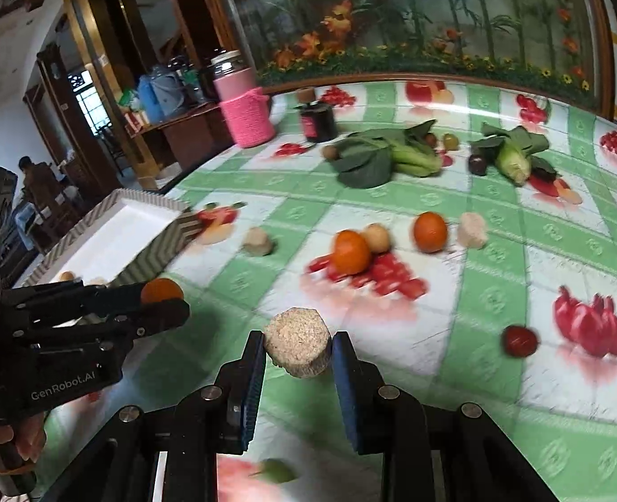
Camera-to-pixel [395, 55] range? Answer in a sentence.
That's 94.3 cm.
Give me the depth of the beige hexagonal block at [298, 347]. Tell me briefly.
Close to 11.1 cm.
What is the depth value of pixel [305, 353]? Answer in a sentence.
That's 11.0 cm.
Depth-wise, pixel [134, 304] or pixel [168, 333]: which comes first? Tell me briefly.
Pixel [134, 304].
Depth reading at pixel [449, 395]? Tell me briefly.
Approximately 12.6 cm.
How much distance separates the camera from pixel [497, 405]? Answer in a sentence.
It's about 11.2 cm away.
For this image, determine the depth of pixel [129, 106]. Answer in a sentence.
Its depth is about 145.1 cm.
